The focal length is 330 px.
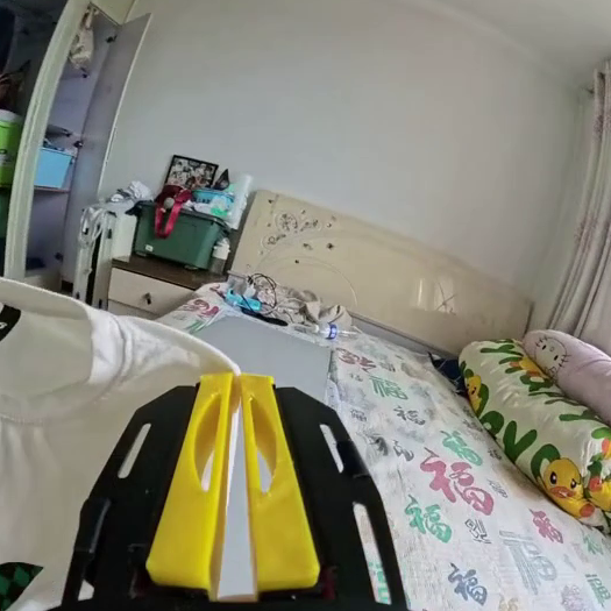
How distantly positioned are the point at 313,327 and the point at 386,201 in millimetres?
1283

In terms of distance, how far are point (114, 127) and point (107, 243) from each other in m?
1.19

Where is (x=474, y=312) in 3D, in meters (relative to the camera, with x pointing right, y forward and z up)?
(1.375, 2.557, -0.004)

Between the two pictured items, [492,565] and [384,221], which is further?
[384,221]

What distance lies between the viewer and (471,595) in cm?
43.2

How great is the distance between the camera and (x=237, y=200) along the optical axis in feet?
7.74

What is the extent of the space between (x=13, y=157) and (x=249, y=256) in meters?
1.99

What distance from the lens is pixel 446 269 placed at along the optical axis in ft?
8.27

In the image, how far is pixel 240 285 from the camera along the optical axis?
205.3 cm

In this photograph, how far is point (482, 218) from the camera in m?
2.48

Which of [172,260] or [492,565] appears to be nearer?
[492,565]

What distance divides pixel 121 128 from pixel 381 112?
6.780 feet

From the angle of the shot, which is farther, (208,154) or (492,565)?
(208,154)

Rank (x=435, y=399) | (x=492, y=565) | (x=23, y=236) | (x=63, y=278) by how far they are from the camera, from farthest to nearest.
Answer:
(x=63, y=278), (x=23, y=236), (x=435, y=399), (x=492, y=565)

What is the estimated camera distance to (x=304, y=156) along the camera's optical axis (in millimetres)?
2428

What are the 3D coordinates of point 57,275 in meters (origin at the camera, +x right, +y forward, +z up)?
(-2.322, 2.577, 0.409)

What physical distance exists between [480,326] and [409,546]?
240.5cm

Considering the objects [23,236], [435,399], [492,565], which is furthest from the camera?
[23,236]

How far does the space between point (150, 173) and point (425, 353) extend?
253.2 centimetres

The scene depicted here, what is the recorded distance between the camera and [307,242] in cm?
245.7

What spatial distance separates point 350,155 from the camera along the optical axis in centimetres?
242.3

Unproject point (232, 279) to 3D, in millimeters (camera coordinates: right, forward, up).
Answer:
(-503, 2268, 187)

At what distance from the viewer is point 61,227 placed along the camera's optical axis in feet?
8.33
